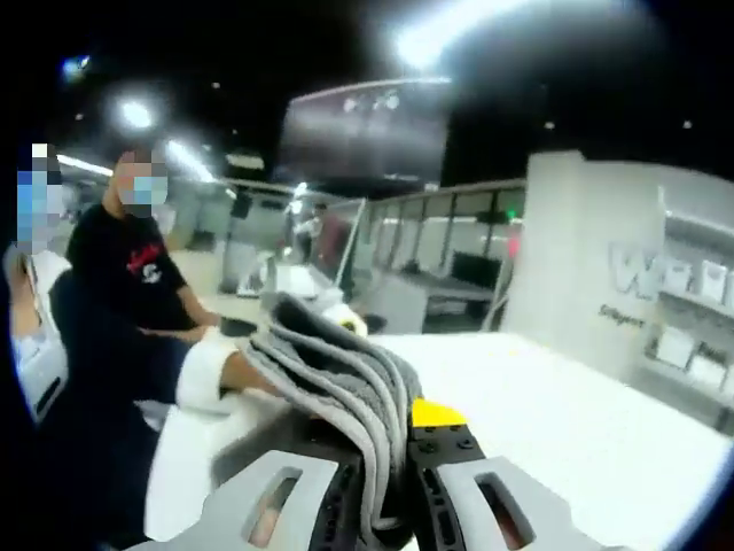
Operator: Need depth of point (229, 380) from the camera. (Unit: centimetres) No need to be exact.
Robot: It's about 30 centimetres away.
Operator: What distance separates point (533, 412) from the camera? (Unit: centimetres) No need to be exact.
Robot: 40 centimetres, roughly.
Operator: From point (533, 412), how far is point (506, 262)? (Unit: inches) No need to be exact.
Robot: The distance is about 97 inches.
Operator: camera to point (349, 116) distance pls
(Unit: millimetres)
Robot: The camera is 584 millimetres from point (349, 116).
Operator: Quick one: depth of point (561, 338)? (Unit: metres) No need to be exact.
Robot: Close to 1.96 metres.
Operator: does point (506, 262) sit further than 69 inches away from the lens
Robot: Yes
